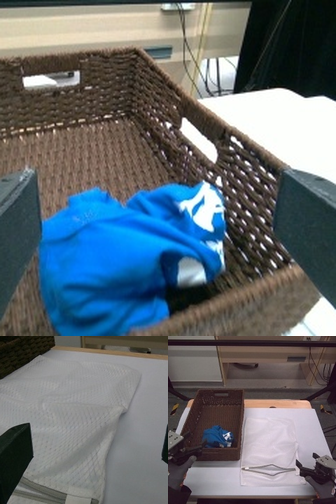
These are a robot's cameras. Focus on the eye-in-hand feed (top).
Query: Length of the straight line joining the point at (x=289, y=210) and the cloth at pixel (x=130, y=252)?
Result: approx. 0.133 meters
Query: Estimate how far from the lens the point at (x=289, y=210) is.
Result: approx. 0.098 meters
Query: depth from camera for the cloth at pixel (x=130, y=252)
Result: approx. 0.206 meters
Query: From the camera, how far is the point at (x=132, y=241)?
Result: approx. 0.212 meters
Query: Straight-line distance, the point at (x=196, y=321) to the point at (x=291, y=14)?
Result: approx. 1.324 meters
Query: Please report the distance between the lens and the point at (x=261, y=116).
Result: approx. 0.588 meters
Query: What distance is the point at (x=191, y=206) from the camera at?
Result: approx. 0.240 meters
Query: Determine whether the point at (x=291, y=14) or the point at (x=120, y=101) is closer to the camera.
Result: the point at (x=120, y=101)
